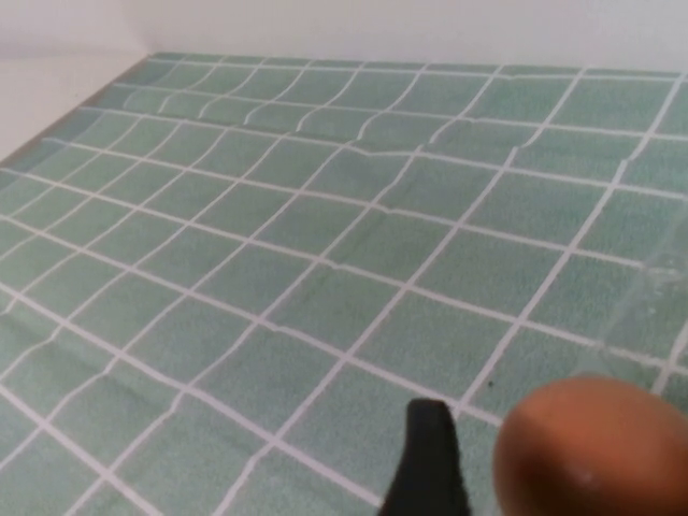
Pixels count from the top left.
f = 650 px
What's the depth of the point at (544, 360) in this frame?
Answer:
210 mm
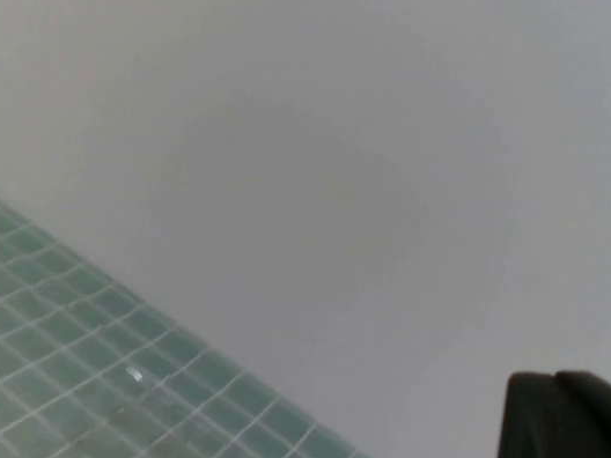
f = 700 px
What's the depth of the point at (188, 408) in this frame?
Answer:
680 mm
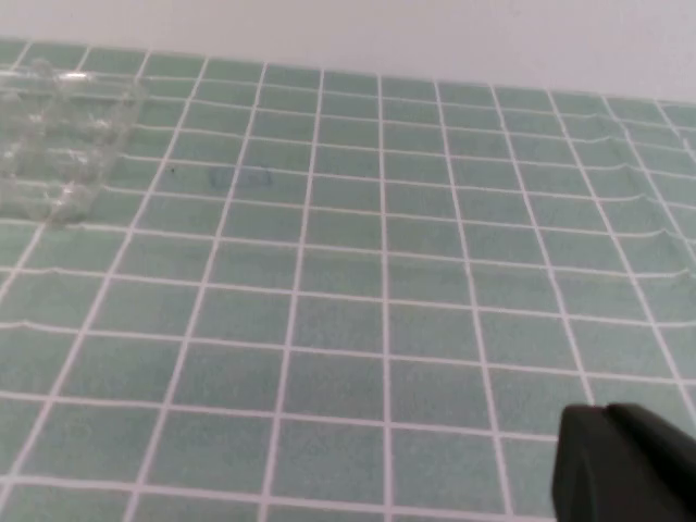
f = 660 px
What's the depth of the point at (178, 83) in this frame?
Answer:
501 mm
